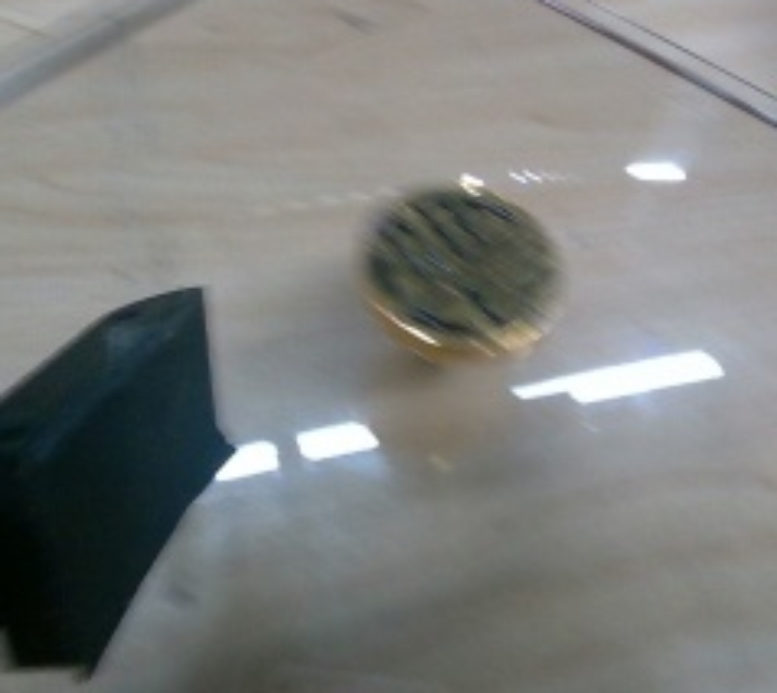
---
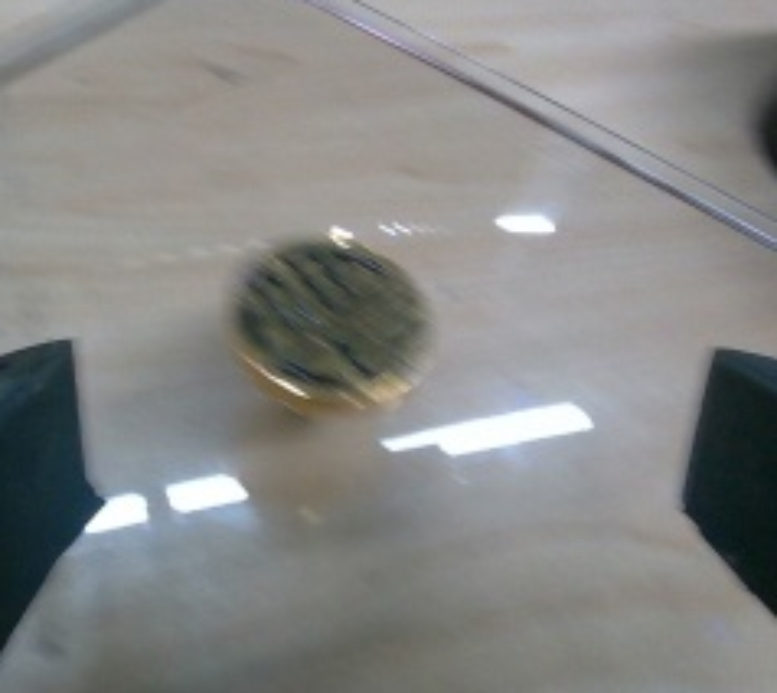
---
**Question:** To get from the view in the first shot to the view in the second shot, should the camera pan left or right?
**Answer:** Right

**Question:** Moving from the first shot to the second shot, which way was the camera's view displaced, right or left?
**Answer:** Right

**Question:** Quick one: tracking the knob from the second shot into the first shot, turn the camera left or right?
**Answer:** Right

